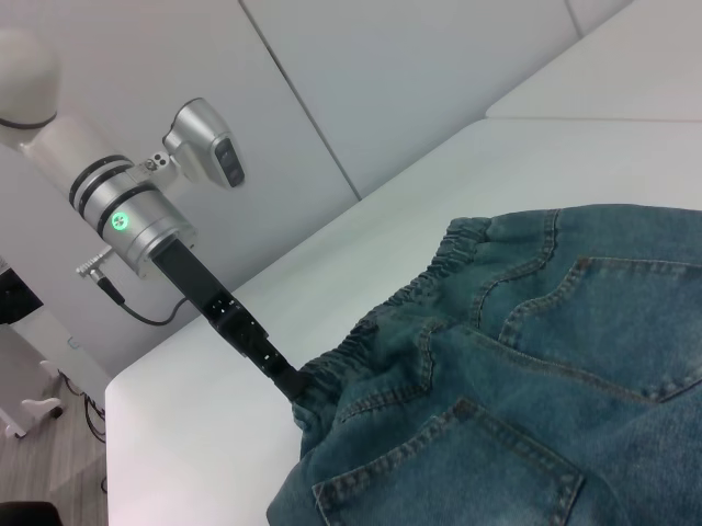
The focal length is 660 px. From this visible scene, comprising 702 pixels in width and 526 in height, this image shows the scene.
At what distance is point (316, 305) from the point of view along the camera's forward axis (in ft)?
2.265

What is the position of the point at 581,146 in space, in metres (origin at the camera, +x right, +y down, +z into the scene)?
(0.223, -0.118, 0.666)

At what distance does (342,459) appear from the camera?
0.414m

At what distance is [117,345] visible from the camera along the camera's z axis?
85.9cm

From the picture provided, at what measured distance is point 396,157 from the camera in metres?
0.916

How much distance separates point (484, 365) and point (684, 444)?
0.138 m

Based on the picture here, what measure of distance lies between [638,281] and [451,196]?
1.088ft

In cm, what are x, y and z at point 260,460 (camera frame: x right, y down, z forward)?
(-7.4, 14.9, 50.6)

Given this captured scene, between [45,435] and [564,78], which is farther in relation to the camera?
[45,435]

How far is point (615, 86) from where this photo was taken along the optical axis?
0.752m

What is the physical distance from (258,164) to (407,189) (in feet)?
0.637

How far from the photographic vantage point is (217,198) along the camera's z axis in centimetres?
85.2

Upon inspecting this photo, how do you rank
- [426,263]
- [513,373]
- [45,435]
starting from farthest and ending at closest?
[45,435] → [426,263] → [513,373]

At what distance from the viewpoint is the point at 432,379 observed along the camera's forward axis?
448 mm

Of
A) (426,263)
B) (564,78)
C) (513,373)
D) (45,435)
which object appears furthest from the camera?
(45,435)

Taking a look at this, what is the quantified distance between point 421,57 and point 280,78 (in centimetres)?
19.3

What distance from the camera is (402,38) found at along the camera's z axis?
86.4cm

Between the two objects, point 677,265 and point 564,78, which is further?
point 564,78

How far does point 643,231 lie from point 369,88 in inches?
19.31

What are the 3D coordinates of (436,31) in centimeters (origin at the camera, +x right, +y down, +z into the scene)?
(10.2, -30.7, 87.6)

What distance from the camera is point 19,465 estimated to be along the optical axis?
252.7 centimetres

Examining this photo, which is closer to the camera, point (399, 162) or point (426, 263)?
point (426, 263)

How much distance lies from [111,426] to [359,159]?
452 mm
